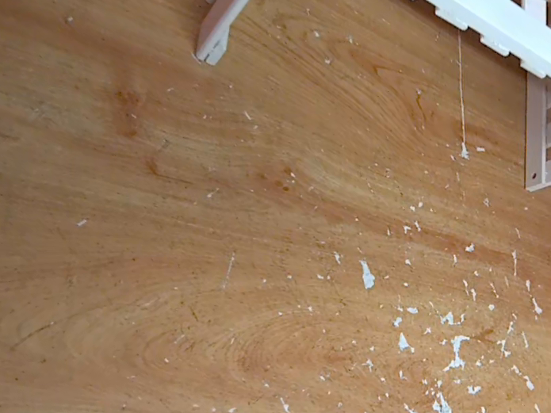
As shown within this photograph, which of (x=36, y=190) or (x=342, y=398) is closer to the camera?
(x=36, y=190)

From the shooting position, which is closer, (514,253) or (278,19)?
(278,19)

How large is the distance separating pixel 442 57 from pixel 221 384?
29.4 cm

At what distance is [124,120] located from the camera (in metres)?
0.332

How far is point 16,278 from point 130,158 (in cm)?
7.7

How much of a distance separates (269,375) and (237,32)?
19.9 centimetres

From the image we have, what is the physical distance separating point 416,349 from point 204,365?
0.147 metres

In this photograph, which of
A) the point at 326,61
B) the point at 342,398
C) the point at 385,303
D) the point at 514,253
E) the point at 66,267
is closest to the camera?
the point at 66,267

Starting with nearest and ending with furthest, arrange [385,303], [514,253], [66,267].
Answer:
1. [66,267]
2. [385,303]
3. [514,253]

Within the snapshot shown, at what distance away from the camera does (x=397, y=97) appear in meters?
0.409

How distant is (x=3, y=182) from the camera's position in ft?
1.000

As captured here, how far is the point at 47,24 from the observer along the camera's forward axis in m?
0.330

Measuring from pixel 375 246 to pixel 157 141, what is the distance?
14.6 centimetres

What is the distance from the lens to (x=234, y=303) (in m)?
0.329

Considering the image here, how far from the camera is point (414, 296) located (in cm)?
37.7

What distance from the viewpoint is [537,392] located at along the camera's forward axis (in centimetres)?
40.3

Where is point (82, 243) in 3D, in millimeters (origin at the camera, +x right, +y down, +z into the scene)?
(-89, 20, 310)

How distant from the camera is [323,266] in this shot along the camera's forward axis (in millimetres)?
355

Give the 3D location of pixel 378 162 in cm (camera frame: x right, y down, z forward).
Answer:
(7.6, -3.0, 39.0)

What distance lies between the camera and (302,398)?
330 mm

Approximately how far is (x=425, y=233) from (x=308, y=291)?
4.18 inches

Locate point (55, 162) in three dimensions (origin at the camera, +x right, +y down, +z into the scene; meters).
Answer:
(-0.100, -0.017, 0.315)

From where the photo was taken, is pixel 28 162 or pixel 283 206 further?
pixel 283 206
